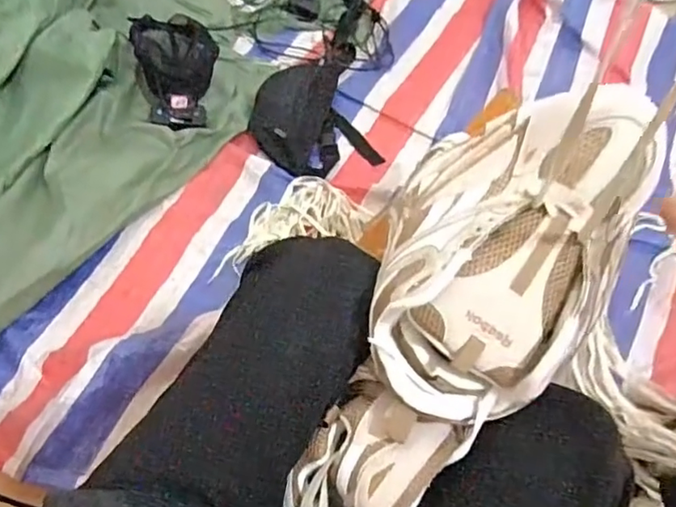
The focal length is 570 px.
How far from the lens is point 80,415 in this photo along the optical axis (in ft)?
2.48

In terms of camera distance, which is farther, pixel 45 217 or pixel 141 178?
pixel 141 178

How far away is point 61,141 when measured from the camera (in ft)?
3.30

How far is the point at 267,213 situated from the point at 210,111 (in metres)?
0.26

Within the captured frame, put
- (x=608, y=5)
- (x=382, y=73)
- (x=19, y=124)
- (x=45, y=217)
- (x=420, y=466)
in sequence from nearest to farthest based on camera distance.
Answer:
(x=420, y=466)
(x=45, y=217)
(x=19, y=124)
(x=382, y=73)
(x=608, y=5)

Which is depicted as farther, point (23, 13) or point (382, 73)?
point (382, 73)

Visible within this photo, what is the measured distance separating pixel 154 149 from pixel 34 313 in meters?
0.38

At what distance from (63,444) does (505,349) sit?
25.58 inches

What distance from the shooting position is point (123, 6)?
124.4cm

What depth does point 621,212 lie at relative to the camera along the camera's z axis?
40.5 centimetres

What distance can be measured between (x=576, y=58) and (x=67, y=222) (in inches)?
46.27

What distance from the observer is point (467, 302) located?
36.8 cm

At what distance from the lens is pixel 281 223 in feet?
3.35

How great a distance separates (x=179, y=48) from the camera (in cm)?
112.8

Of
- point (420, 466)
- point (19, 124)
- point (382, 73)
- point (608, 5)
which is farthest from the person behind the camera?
point (608, 5)

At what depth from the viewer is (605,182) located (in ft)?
1.28

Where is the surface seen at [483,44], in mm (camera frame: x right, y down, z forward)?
(316, -463, 1403)

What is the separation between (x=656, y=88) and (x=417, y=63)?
53.6cm

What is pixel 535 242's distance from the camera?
38.3 centimetres

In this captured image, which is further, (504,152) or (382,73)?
(382,73)

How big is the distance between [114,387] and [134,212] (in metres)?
0.33

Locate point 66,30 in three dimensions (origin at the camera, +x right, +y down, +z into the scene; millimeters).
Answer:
(-518, -422, 1072)

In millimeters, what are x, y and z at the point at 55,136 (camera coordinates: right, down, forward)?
(-519, -214, 1009)
